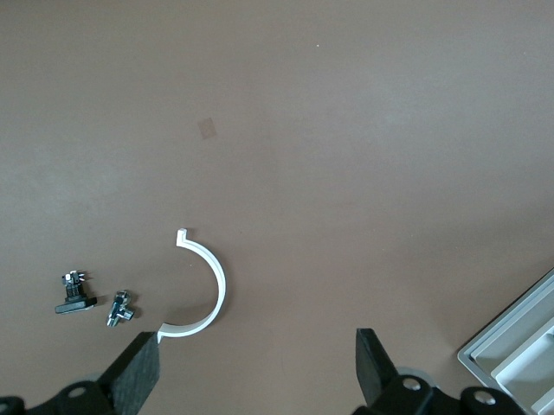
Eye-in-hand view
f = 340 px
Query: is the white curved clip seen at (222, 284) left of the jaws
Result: Yes.
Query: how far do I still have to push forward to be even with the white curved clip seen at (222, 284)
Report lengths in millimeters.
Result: That'd be 373 millimeters.
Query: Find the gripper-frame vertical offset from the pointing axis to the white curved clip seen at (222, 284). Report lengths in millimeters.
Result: You'd move 90 millimeters down.
